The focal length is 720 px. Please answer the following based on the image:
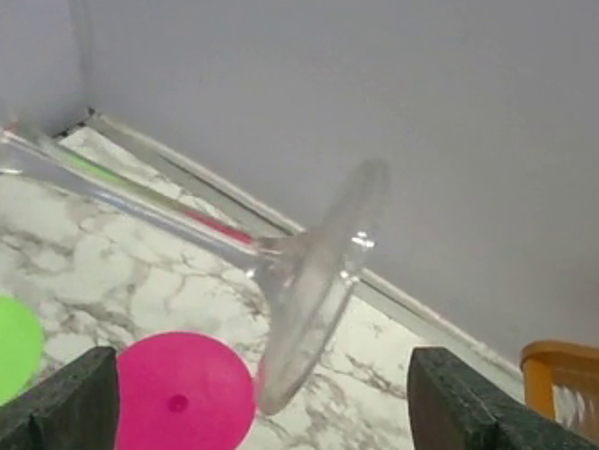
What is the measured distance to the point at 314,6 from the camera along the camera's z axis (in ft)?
2.206

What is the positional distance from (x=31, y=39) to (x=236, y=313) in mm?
430

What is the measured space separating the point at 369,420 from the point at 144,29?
0.511 metres

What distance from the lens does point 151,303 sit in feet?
2.476

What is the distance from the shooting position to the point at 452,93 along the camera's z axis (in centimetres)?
62.9

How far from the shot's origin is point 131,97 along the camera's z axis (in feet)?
3.081

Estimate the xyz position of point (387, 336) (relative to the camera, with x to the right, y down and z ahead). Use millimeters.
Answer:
(93, 118, 751)

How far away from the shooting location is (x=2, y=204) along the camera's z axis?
843 millimetres

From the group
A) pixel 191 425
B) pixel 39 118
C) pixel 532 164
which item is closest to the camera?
pixel 191 425

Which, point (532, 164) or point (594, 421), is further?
point (532, 164)

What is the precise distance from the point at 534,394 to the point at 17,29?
27.81 inches

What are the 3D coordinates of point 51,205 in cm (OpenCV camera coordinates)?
(-29.3, -2.2, 84.7)

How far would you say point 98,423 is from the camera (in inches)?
5.10

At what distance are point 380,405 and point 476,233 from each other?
0.630 ft

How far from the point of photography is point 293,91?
0.750 meters

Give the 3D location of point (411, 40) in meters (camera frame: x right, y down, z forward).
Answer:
(0.096, -0.158, 0.628)

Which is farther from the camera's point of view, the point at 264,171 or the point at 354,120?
the point at 264,171

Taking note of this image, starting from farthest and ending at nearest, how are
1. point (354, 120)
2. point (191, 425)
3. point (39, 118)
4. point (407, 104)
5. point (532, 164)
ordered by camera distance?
1. point (39, 118)
2. point (354, 120)
3. point (407, 104)
4. point (532, 164)
5. point (191, 425)

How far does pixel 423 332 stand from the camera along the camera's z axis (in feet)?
2.495

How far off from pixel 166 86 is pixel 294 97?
205 millimetres

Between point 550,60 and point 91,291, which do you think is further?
point 91,291

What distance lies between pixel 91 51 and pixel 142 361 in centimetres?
68.8

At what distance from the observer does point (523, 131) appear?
60.3 cm
